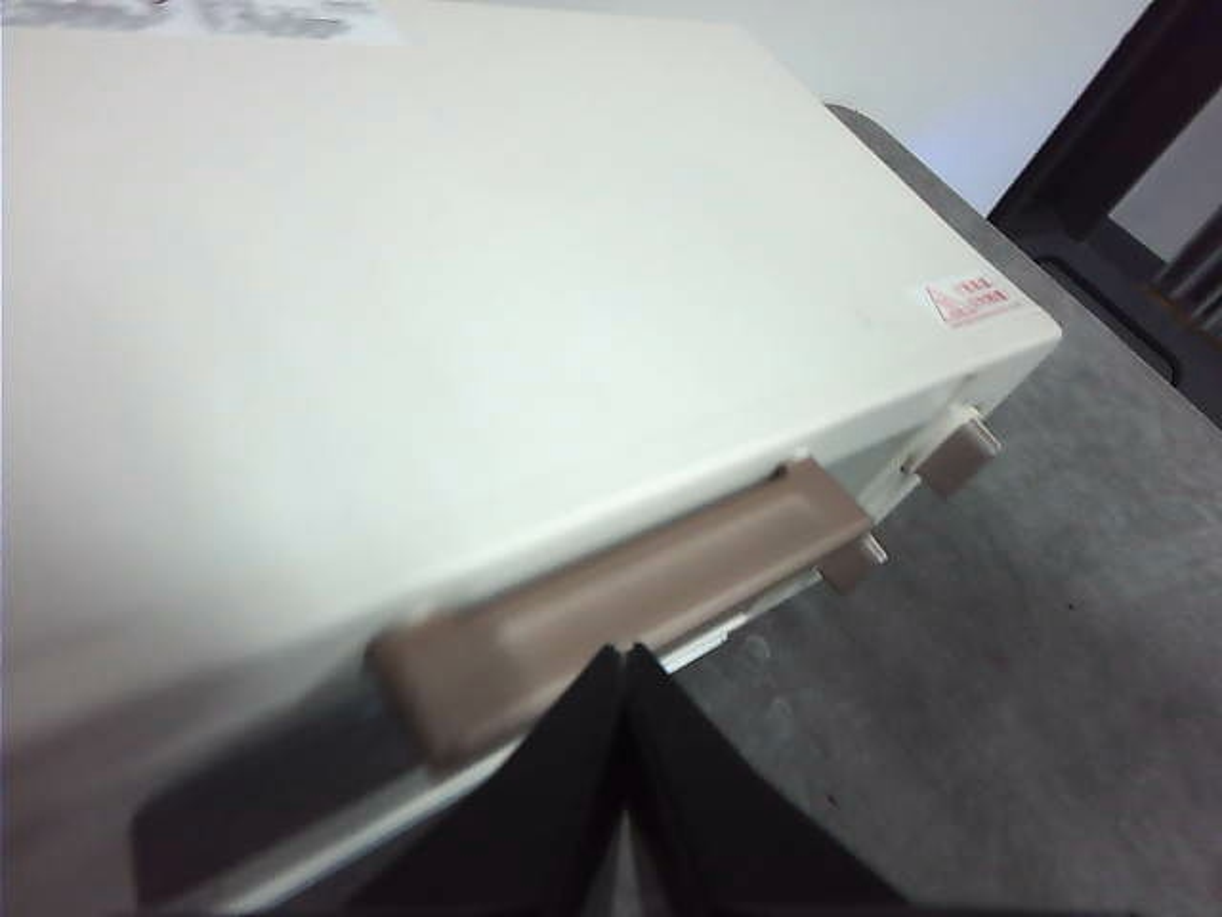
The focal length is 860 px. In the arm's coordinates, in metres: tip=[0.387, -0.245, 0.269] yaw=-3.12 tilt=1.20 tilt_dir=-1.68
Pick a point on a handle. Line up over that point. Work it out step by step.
Handle: pixel (613, 621)
Where the gripper would land: (568, 779)
Error right in the picture ≈ 0.011 m
Error up in the picture ≈ 0.041 m
Picture right, in the arm's axes = (cos(yaw), sin(yaw)) = (cos(-3.12), sin(-3.12)) = (-1.000, -0.022)
Picture up, in the arm's axes = (-sin(yaw), cos(yaw)) = (0.022, -1.000)
Move = error right · picture right + error up · picture up = 0.011 · (-1.000, -0.022) + 0.041 · (0.022, -1.000) = (-0.010, -0.041) m
Target = tip + move = (0.387, -0.245) + (-0.010, -0.041) = (0.377, -0.286) m
Length of the move = √((-0.010)² + (-0.041)²) = 0.042 m
Lined up to begin with (within 0.02 m)? 0.042 ≥ 0.02, so no
